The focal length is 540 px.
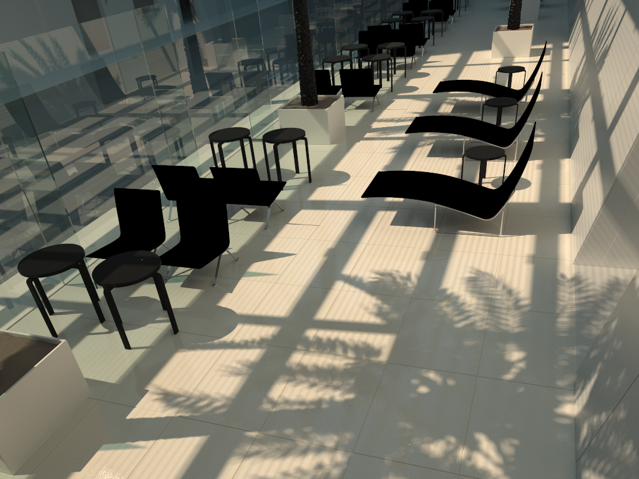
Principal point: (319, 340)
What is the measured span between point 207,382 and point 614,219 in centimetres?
454

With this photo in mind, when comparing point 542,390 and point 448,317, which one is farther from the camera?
point 448,317

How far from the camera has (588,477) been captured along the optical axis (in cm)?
368

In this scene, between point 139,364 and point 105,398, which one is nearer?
point 105,398

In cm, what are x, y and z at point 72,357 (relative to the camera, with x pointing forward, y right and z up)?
(485, -220, -15)

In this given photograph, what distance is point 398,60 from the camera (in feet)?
52.1

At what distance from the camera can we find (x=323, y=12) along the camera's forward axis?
1361 cm

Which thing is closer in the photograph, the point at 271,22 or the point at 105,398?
the point at 105,398

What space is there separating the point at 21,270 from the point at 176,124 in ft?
12.3

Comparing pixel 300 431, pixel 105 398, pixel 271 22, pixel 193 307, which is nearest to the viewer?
pixel 300 431

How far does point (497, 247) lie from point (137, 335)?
4.36 metres

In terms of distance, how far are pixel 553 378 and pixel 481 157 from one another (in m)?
4.17

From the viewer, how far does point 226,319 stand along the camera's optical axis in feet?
19.5

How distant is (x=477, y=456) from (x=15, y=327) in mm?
5216

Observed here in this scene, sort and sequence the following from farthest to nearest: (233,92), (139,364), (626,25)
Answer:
1. (233,92)
2. (626,25)
3. (139,364)

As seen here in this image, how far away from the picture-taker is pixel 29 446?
4.53 metres

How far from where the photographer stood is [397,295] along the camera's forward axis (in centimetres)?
601

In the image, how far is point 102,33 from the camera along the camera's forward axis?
22.7 feet

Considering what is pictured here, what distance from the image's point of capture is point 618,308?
4.17 m

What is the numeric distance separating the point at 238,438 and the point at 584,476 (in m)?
2.62

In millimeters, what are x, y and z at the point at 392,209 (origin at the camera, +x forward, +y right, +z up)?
(7810, 1044, 1888)

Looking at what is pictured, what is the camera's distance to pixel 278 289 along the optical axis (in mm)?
6355

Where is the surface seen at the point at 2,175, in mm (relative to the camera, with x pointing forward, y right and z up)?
(5868, -3423, 1782)
